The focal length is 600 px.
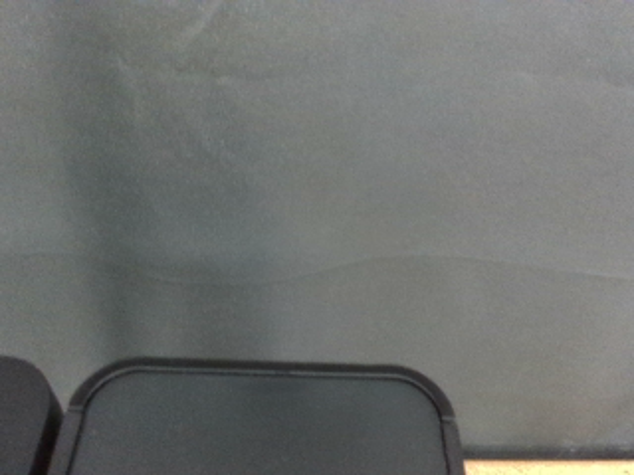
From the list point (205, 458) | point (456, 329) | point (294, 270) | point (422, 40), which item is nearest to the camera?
point (205, 458)

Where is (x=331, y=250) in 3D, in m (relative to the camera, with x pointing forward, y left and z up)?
(0.362, -0.003, -0.008)

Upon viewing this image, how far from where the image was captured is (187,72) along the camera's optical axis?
0.280 meters

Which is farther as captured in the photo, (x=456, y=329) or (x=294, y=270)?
(x=456, y=329)

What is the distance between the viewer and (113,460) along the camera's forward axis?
172 millimetres

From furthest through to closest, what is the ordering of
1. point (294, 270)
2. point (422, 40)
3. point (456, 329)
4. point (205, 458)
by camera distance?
1. point (456, 329)
2. point (294, 270)
3. point (422, 40)
4. point (205, 458)

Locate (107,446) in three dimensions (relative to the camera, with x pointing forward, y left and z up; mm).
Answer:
(174, 62, -60)

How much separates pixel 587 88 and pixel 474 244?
112 millimetres

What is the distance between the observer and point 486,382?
0.463 meters

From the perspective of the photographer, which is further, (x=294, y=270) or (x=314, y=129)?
(x=294, y=270)

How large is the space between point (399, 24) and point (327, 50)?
0.035 metres

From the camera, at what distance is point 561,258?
387 mm

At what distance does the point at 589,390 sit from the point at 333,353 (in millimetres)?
211

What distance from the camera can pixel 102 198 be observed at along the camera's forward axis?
326mm

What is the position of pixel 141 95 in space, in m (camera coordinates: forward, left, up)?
(0.286, 0.087, 0.066)

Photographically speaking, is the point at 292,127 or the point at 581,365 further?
the point at 581,365

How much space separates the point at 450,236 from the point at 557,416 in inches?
8.66

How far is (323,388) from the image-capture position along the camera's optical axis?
194mm

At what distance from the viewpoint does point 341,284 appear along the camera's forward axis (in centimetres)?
38.0

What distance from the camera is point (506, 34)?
29.1 centimetres

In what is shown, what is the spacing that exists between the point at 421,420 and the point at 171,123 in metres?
0.186

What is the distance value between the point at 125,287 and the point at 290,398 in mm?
209

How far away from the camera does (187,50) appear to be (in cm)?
27.4
